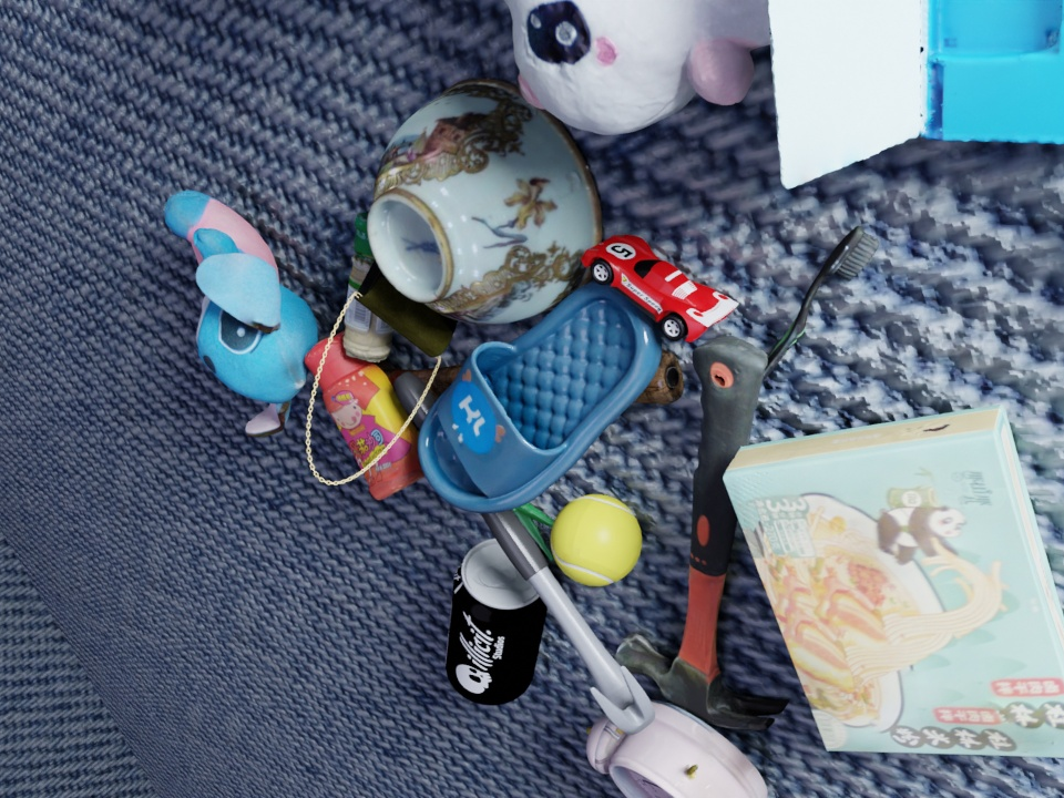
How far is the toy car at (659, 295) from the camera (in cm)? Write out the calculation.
Opposite edges: (590, 247), (711, 326)
True size ≈ 8.4 cm
Size in the image = sqrt((711 - 590)^2 + (326 - 247)^2) = 145 px
Focal length ≈ 1020 px
Distance from the camera = focal length * true size / size in the image = 1020 * 8.4 / 145 = 59.1 cm
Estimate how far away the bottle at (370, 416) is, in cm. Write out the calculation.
Opposite edges: (322, 339), (403, 488)
True size ≈ 13.6 cm
Size in the image = sqrt((403 - 322)^2 + (488 - 339)^2) = 170 px
Distance from the camera = focal length * true size / size in the image = 1020 * 13.6 / 170 = 81.6 cm
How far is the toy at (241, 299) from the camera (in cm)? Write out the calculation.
Opposite edges: (170, 197), (294, 396)
True size ≈ 20.2 cm
Size in the image = sqrt((294 - 170)^2 + (396 - 197)^2) = 234 px
Distance from the camera = focal length * true size / size in the image = 1020 * 20.2 / 234 = 88.1 cm
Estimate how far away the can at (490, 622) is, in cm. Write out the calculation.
Opposite edges: (494, 539), (480, 703)
True size ≈ 14.0 cm
Size in the image = sqrt((494 - 480)^2 + (703 - 539)^2) = 165 px
Distance from the camera = focal length * true size / size in the image = 1020 * 14.0 / 165 = 86.5 cm
